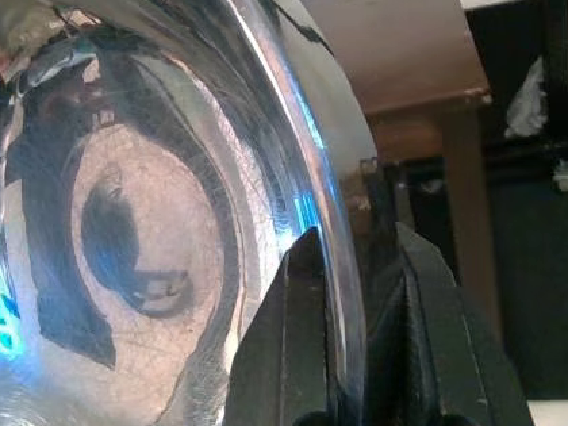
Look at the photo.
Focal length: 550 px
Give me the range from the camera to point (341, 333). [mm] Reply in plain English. In camera coordinates, point (341, 333) has a depth of 72 mm.
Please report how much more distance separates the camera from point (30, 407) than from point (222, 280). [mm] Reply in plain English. Along the optical axis, point (30, 407) lies beyond point (222, 280) by 27 mm.
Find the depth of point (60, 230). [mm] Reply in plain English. Point (60, 230) appears at a camera distance of 143 mm.
